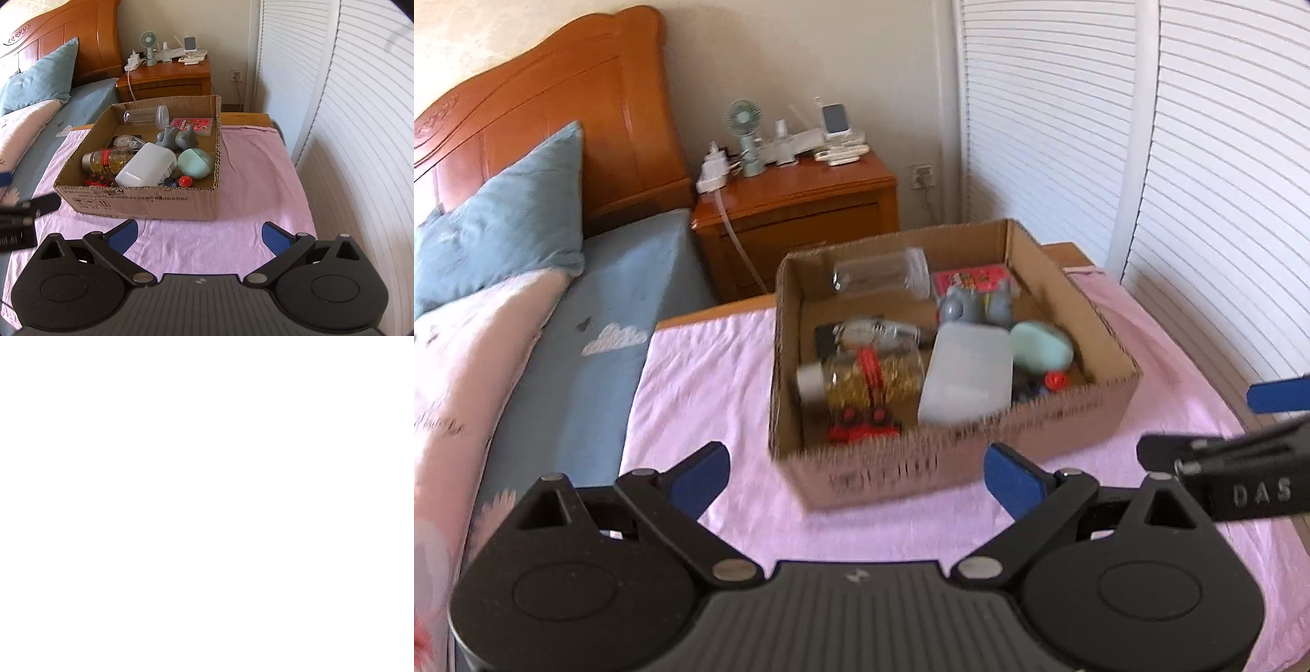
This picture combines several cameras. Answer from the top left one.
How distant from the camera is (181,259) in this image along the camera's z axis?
242mm

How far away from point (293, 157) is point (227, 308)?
731 mm

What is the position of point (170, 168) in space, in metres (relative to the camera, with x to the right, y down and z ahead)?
(-0.047, -0.014, 0.288)

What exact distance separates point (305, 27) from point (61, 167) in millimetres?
865

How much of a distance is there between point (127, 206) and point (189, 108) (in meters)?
0.251

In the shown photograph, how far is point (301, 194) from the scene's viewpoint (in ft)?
0.970

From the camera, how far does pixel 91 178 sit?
11.27 inches

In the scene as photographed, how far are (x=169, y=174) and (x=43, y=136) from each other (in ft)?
2.432

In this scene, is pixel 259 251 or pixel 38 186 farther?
pixel 38 186

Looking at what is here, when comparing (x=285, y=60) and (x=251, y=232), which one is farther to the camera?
(x=285, y=60)

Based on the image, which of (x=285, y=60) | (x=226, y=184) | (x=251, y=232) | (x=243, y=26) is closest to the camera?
(x=251, y=232)

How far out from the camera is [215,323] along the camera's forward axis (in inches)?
1.52

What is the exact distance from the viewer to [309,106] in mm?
513

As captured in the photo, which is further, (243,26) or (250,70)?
(250,70)

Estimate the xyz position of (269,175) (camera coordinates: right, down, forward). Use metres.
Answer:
(0.118, -0.004, 0.323)

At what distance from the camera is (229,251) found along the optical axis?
0.806ft

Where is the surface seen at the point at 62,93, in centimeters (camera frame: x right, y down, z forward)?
(-73.4, -44.7, 74.8)

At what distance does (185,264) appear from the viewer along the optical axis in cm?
23.8

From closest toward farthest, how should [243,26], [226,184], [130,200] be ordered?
[130,200]
[226,184]
[243,26]

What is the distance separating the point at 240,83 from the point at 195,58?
465 mm

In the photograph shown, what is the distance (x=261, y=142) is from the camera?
0.377 metres

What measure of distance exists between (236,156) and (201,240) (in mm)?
176

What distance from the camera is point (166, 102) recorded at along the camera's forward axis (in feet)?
1.275
